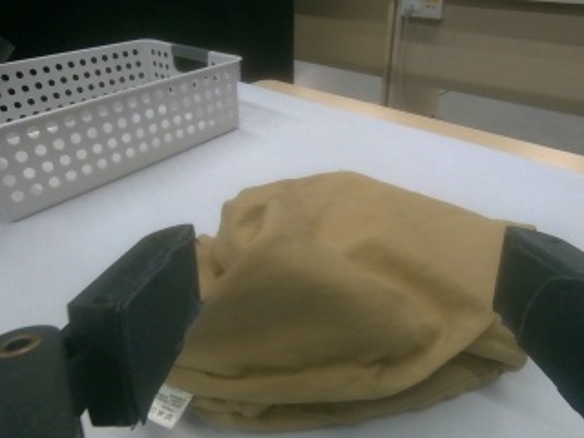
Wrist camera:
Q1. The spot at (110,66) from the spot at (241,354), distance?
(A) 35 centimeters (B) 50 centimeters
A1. (B) 50 centimeters

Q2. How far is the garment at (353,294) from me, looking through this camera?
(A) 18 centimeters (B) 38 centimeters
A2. (A) 18 centimeters

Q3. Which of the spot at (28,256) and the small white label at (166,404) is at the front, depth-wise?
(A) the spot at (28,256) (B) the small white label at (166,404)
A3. (B) the small white label at (166,404)

